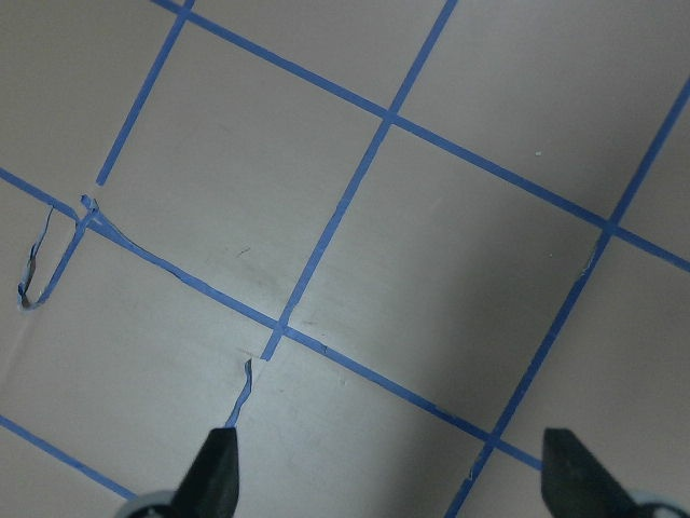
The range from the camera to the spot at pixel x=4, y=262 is 541 mm.
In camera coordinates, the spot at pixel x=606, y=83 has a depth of 484 mm.
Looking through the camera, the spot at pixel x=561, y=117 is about 488 mm away.
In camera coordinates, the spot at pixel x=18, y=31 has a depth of 535 mm.
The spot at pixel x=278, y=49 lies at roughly 511 mm from the camera.
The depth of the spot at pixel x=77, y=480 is 541 mm.
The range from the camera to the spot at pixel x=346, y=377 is 512 mm.
